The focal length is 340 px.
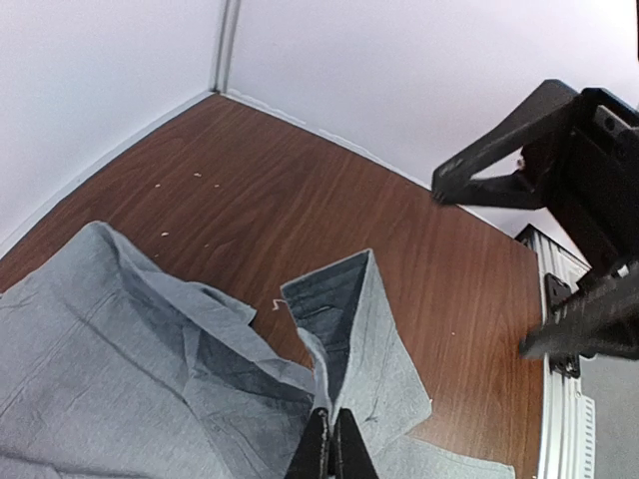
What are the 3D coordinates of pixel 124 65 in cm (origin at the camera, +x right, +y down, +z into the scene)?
(-29.4, -26.7, 37.3)

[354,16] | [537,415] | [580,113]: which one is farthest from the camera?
[354,16]

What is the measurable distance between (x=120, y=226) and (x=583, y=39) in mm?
705

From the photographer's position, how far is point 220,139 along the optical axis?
498mm

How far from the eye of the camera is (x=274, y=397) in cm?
28.8

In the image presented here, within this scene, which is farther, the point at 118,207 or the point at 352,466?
the point at 118,207

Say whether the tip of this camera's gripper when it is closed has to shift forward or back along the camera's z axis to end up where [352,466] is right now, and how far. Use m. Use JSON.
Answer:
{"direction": "back", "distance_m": 0.031}

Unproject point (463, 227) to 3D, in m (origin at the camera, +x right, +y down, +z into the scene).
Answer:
(0.230, -0.039, 0.536)

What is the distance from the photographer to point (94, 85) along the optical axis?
34.1cm

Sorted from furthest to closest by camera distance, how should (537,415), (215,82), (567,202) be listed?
1. (215,82)
2. (537,415)
3. (567,202)

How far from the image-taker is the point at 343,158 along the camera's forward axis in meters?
0.554

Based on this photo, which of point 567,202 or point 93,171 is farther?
point 93,171

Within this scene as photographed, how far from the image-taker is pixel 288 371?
1.006 ft

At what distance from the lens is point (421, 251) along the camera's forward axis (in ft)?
1.538

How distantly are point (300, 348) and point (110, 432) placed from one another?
0.666 feet

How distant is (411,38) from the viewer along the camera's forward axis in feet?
1.503

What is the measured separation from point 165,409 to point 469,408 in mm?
322

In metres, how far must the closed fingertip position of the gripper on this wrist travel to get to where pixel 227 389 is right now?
0.222

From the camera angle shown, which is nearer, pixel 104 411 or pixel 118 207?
pixel 104 411

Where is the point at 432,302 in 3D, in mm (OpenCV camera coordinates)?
(136, 69, 417)

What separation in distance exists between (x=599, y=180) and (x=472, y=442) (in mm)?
315

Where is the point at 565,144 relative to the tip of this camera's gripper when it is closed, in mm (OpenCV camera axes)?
(111, -103, 33)

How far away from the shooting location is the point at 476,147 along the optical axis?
0.397ft

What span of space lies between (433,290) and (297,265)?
0.606 ft

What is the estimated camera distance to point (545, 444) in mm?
324

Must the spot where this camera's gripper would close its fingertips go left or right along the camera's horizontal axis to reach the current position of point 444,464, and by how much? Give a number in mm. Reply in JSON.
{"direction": "right", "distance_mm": 120}
